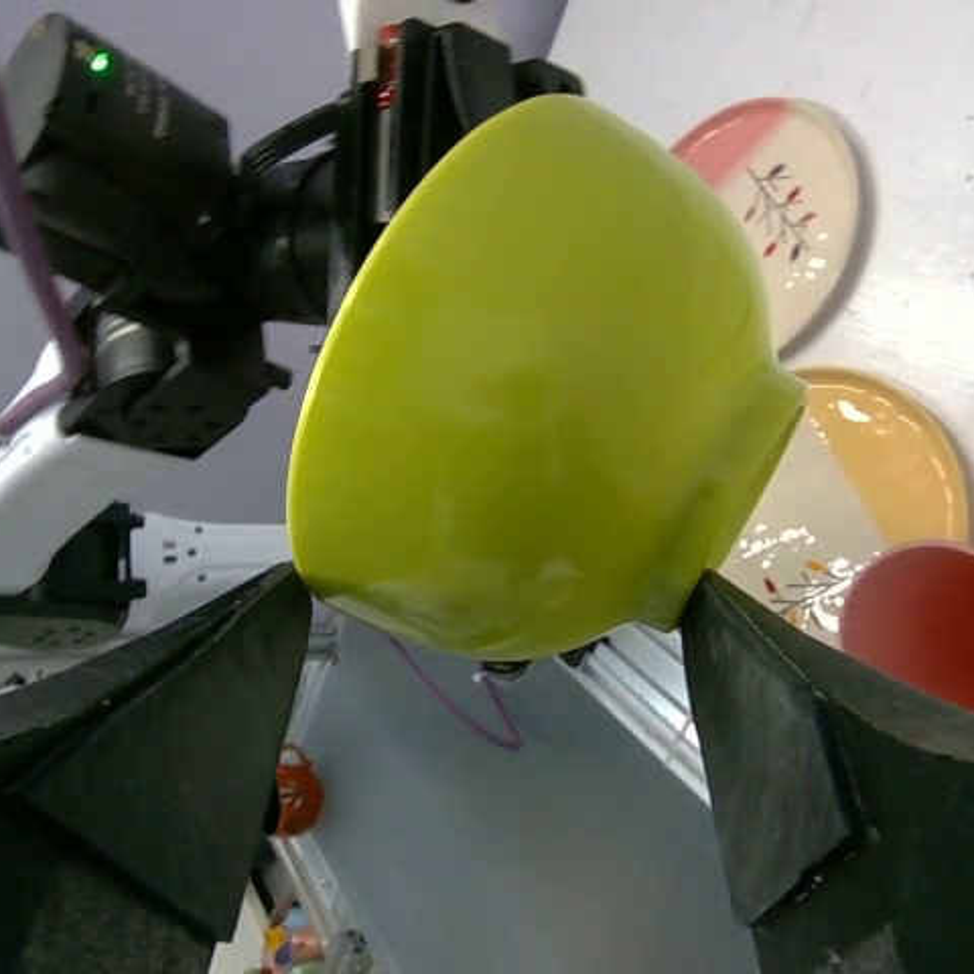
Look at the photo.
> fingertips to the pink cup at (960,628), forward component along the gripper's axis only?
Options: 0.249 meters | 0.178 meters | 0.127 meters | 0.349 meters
0.127 meters
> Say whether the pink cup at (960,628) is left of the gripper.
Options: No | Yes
No
